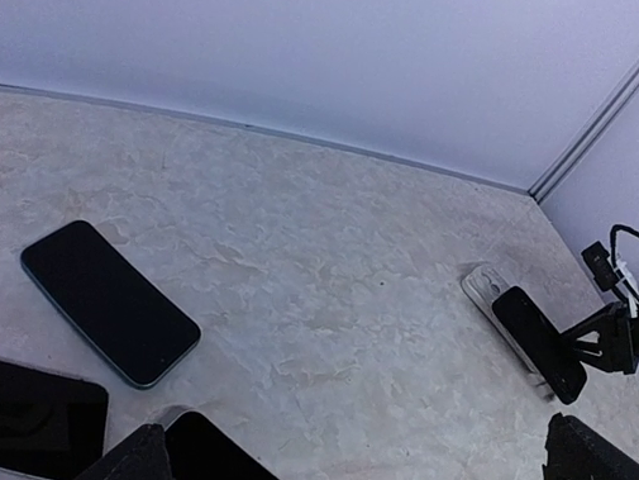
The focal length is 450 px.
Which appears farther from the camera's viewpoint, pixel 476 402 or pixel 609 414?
pixel 609 414

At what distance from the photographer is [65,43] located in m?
0.416

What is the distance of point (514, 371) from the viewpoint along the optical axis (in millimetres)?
455

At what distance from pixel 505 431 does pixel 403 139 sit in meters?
0.463

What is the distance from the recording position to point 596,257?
42.6 cm

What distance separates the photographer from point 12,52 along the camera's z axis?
39.7 cm

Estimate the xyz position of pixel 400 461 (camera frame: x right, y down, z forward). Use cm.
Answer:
(6.2, 17.7, 32.3)

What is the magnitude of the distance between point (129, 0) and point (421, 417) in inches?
20.02

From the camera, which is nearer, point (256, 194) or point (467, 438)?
point (467, 438)

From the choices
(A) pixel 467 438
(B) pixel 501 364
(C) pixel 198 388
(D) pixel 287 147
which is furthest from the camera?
(D) pixel 287 147

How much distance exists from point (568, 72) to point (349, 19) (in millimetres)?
428

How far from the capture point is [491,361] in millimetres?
450

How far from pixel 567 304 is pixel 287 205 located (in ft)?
1.494

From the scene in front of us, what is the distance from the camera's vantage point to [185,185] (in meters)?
0.430

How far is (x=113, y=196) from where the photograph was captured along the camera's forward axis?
1.242 ft

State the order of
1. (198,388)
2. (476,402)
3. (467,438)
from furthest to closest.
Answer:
(476,402) → (467,438) → (198,388)

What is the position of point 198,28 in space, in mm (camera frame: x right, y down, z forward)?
(-142, -239, 459)

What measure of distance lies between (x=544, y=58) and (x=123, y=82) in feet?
2.054

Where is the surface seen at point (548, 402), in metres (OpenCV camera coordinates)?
(0.259, 0.188, 0.442)

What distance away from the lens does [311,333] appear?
0.378 m

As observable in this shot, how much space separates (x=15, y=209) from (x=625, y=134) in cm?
97.5

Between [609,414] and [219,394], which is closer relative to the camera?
[219,394]

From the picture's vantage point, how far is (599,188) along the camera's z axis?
78.0 centimetres
